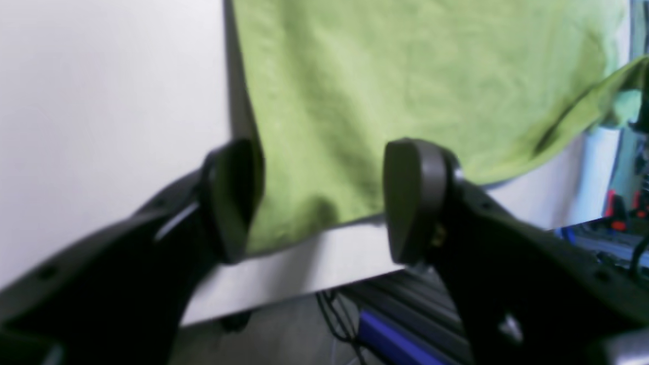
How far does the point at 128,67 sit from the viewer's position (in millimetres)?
80

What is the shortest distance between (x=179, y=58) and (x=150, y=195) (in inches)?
1.64

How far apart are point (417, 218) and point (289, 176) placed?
0.06 metres

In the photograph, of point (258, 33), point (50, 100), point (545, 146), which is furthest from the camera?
point (545, 146)

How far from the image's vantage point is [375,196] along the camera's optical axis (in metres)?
0.15

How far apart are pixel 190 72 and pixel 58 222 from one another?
0.179 feet

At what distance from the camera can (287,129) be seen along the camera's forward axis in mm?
118

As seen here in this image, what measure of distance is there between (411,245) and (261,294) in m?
0.07

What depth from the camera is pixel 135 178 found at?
0.09 metres

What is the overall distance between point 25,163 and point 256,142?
62mm

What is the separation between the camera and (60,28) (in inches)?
2.78

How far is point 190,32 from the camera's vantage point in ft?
0.29

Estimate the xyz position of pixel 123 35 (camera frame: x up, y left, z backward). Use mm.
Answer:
(39, 53, -78)

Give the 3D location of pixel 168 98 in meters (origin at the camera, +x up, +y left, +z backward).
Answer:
(0.025, 0.046, -0.087)

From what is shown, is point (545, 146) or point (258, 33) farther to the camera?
point (545, 146)

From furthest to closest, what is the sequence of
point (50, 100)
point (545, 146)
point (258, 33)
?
point (545, 146)
point (258, 33)
point (50, 100)

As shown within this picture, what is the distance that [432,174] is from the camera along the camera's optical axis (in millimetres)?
79

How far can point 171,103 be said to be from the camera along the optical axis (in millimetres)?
88

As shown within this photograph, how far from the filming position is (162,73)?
8.5 cm

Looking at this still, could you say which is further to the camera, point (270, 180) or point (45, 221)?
point (270, 180)

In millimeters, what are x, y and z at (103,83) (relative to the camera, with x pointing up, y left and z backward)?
(26, 58, -78)

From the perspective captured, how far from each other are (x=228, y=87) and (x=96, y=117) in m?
0.04

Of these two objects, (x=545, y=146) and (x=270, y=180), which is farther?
(x=545, y=146)
